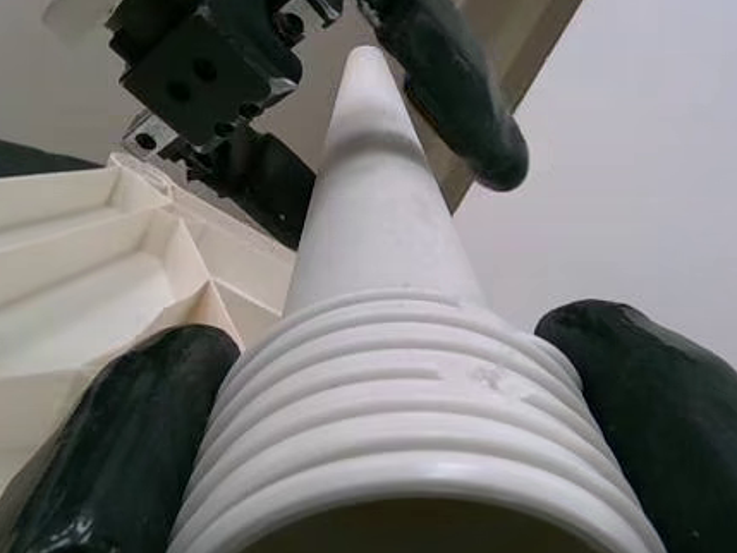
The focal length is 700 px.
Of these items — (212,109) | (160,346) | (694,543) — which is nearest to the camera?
(694,543)

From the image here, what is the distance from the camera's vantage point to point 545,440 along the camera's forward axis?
0.062 m

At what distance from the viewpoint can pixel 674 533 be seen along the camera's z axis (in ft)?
0.203

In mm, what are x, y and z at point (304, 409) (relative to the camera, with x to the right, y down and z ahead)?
(-6, 12, 64)

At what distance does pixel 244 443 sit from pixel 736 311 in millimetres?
515

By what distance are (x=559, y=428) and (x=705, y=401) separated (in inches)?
0.58

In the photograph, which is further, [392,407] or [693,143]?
[693,143]

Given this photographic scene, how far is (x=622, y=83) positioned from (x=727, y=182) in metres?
0.110

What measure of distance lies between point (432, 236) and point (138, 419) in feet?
0.212

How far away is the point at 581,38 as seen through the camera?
56.8cm

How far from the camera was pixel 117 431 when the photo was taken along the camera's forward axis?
0.066 m

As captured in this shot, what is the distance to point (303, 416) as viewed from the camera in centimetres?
6.3

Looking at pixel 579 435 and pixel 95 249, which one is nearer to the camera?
pixel 579 435

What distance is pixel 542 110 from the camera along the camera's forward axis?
0.581 m

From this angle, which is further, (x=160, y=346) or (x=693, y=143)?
(x=693, y=143)

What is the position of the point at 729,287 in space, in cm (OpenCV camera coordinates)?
(25.4, 0.8, 50.7)

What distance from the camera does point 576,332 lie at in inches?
3.40

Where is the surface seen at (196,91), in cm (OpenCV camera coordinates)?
(-3.8, -4.1, 15.1)

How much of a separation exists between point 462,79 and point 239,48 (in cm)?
5.0

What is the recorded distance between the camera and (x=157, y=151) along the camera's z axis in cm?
17.0

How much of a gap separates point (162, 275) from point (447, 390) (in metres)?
0.389

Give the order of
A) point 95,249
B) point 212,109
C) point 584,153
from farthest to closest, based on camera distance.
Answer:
point 584,153, point 95,249, point 212,109

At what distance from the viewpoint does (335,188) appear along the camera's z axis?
15.0 cm
